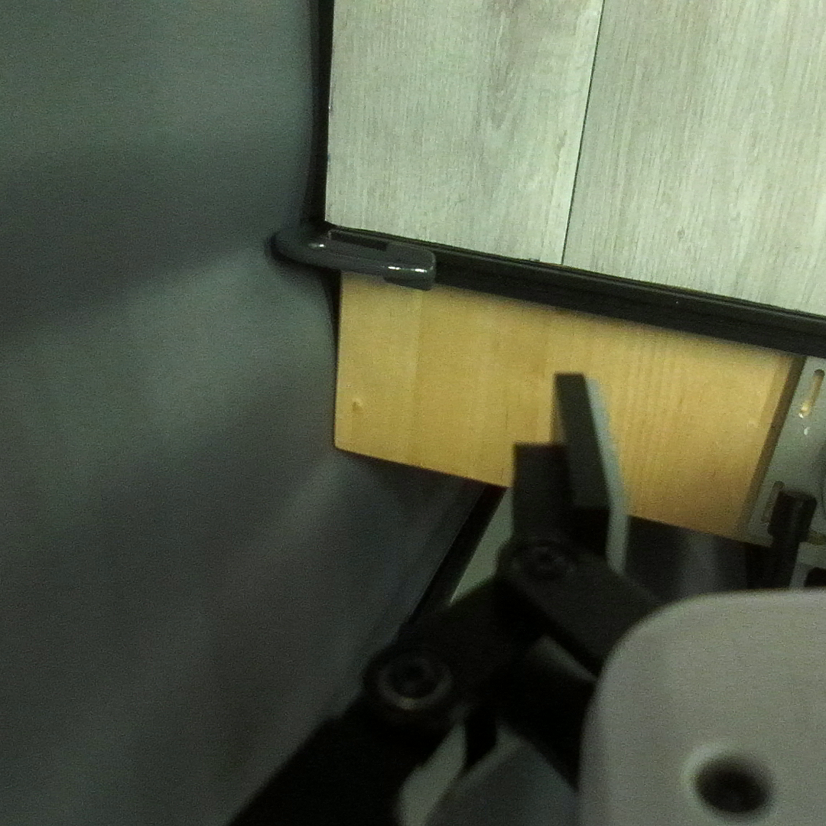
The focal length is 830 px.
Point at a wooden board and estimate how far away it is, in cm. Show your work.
Pixel: (453, 354)
Edge pixels: (339, 352), (767, 447)
Size in pixels = √((767 - 339)² + (447 - 352)²) = 438 px
Physical size ≈ 28.8 cm
Depth = focal length × physical size / size in pixels = 830 × 28.8 / 438 = 54.6 cm
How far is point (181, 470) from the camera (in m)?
0.448
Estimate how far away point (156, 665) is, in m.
0.452
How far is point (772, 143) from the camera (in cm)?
45.1
